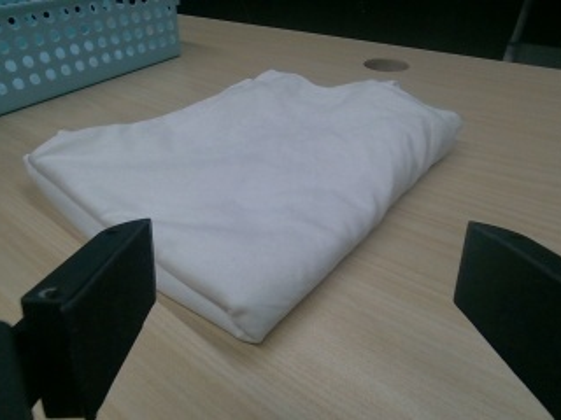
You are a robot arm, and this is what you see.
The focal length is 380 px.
What's the depth of the spot at (184, 205) in this frame? Roughly 7.8 inches
Find the depth of the spot at (376, 252). Roughly 7.5 inches
How much distance separates the camera from the spot at (144, 258)? Roughly 3.0 inches
Which is closer to the camera if you compare the cloth at (248, 175) and the spot at (323, 60)? The cloth at (248, 175)
depth from camera for the spot at (255, 210) Roughly 7.6 inches
Quick one: depth of the spot at (234, 298)? Roughly 5.7 inches
